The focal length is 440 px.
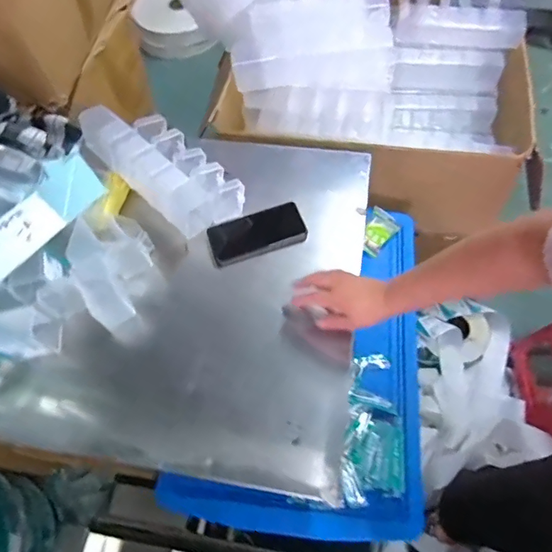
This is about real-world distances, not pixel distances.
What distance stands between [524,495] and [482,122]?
0.835 metres

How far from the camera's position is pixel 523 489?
2.582 ft

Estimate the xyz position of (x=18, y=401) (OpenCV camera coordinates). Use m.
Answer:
(-0.455, 0.223, 0.787)

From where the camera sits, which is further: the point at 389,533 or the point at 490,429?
the point at 490,429

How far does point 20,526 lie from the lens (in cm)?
91.6

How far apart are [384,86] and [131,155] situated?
0.536m

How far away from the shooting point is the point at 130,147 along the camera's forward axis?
2.442 ft

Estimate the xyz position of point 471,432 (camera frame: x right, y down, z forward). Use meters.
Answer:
(0.492, 0.394, 1.119)

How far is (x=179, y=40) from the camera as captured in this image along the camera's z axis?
1.907 metres

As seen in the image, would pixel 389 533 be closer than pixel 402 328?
Yes

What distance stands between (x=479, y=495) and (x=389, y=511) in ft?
1.057

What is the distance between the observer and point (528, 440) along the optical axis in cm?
108.0

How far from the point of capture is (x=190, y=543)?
0.831 metres

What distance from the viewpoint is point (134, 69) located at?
4.189 ft

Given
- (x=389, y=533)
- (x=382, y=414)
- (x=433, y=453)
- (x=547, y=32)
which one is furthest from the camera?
(x=547, y=32)

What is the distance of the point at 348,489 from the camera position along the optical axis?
2.383 ft

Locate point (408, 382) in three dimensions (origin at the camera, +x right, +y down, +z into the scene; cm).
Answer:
(24.3, 19.5, 81.6)

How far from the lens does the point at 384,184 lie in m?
0.973

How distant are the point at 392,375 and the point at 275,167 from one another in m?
0.442

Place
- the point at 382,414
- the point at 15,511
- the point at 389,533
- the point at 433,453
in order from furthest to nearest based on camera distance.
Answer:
the point at 433,453, the point at 15,511, the point at 382,414, the point at 389,533

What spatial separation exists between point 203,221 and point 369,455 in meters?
0.483

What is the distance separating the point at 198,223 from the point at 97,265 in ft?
0.579

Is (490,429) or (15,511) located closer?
(15,511)
